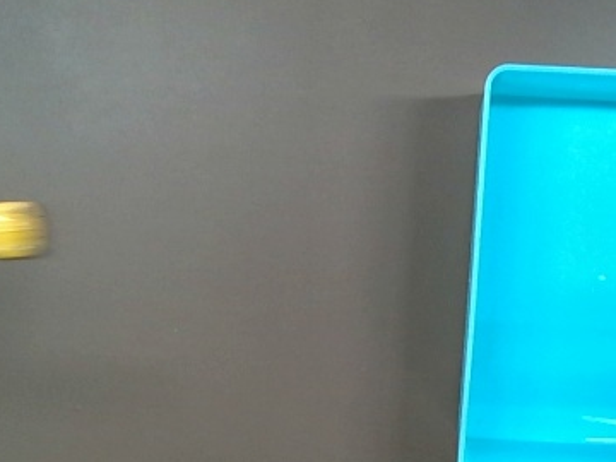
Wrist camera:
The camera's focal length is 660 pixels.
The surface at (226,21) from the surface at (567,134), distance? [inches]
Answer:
Around 11.5 inches.
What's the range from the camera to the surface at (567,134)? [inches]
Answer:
Around 20.8 inches.
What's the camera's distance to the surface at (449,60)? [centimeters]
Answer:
Around 53.8 centimeters.
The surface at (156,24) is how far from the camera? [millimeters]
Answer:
Around 569 millimeters.
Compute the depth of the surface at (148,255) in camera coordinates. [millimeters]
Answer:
Around 592 millimeters.
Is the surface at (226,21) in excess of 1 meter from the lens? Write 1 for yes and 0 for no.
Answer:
0
